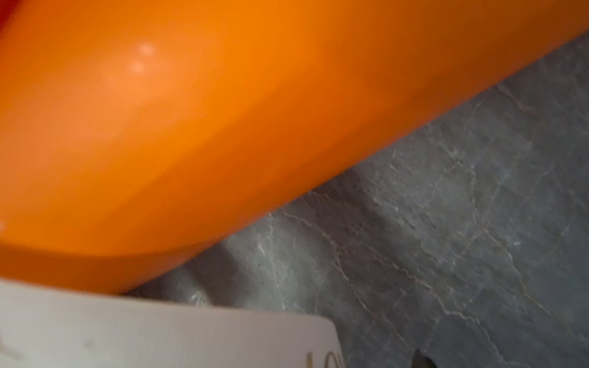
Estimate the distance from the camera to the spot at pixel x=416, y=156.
4.4 inches

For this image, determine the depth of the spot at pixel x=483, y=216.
4.2 inches

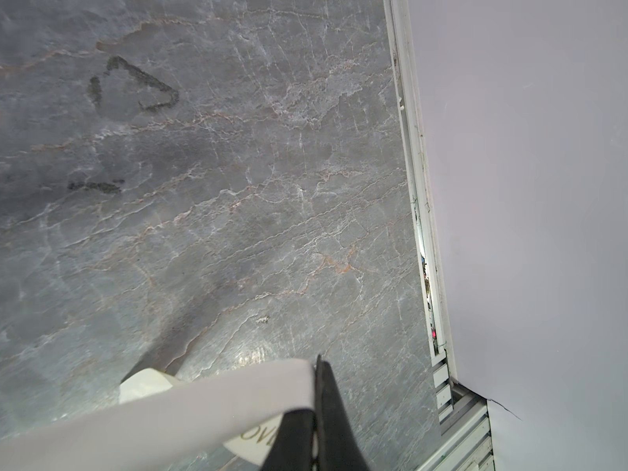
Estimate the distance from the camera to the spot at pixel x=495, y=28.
9.7 inches

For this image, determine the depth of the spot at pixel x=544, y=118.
9.3 inches

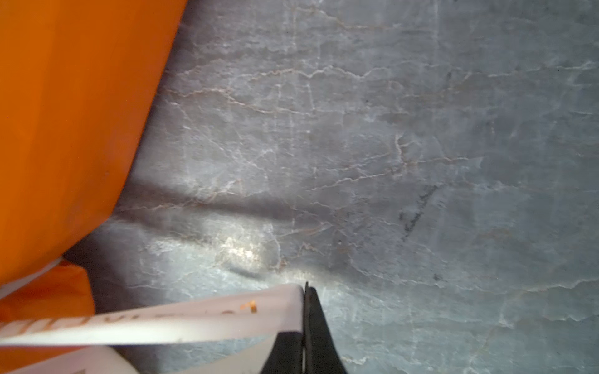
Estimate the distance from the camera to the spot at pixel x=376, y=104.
4.5 inches

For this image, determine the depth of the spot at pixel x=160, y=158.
4.7 inches

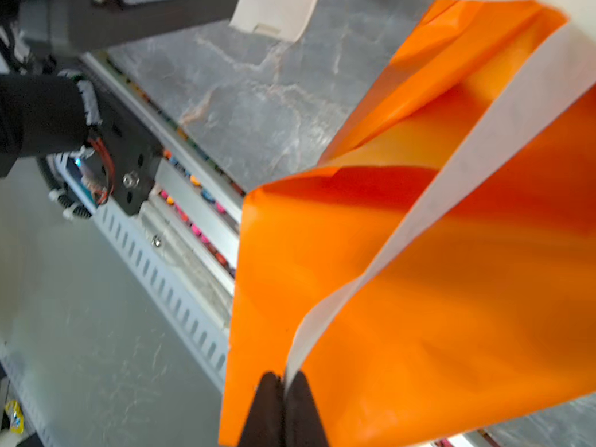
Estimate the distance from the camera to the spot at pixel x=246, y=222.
4.9 inches

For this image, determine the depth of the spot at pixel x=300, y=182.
4.7 inches

